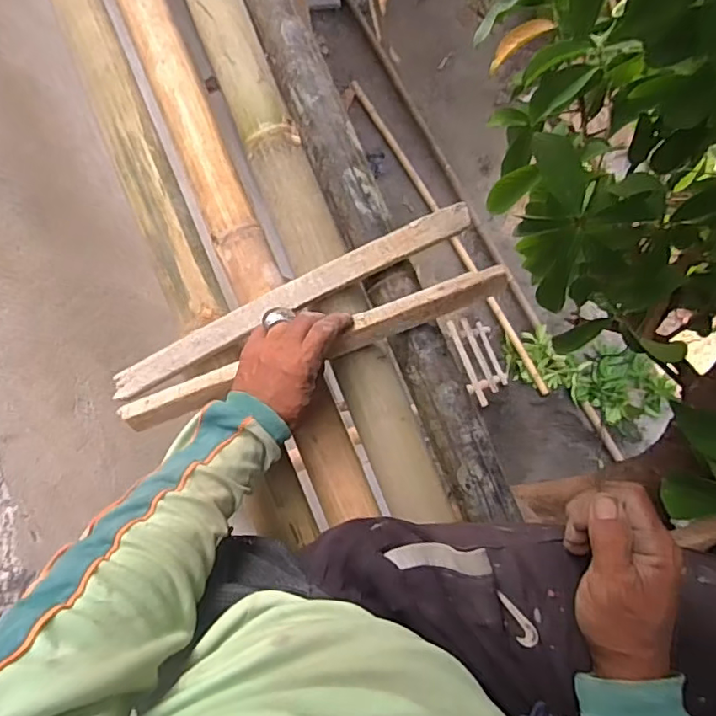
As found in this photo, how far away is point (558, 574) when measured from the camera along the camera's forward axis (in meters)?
0.435

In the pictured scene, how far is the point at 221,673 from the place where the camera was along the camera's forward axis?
33.4 cm

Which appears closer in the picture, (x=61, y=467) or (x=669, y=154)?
(x=61, y=467)

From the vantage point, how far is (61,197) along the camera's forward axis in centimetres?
107.4

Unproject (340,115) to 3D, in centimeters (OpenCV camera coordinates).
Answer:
(-1.9, -27.0, 62.6)

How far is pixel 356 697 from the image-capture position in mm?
300

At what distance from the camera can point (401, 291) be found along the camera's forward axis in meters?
0.603

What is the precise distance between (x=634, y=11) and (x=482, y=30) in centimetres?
87.4

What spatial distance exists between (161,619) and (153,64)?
59.0cm

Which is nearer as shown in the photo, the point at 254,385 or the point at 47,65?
the point at 254,385

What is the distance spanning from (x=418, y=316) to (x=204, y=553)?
299 mm

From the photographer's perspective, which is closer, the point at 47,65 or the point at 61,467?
the point at 61,467

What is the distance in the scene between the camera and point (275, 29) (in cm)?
64.0

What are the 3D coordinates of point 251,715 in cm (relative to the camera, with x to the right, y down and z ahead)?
(-4.9, 16.3, 25.6)

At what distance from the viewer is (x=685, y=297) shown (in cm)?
122.5

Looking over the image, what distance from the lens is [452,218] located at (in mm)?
581

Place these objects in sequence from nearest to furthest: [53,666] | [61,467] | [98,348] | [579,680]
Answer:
[53,666] → [579,680] → [61,467] → [98,348]

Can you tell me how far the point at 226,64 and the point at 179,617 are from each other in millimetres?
569

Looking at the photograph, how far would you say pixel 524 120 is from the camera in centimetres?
145.5

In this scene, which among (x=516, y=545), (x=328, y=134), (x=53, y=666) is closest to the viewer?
(x=53, y=666)

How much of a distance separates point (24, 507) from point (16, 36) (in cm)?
106.4

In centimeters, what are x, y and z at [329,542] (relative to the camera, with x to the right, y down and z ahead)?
(-2.3, 15.0, 45.8)

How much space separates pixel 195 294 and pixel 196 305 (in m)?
0.013
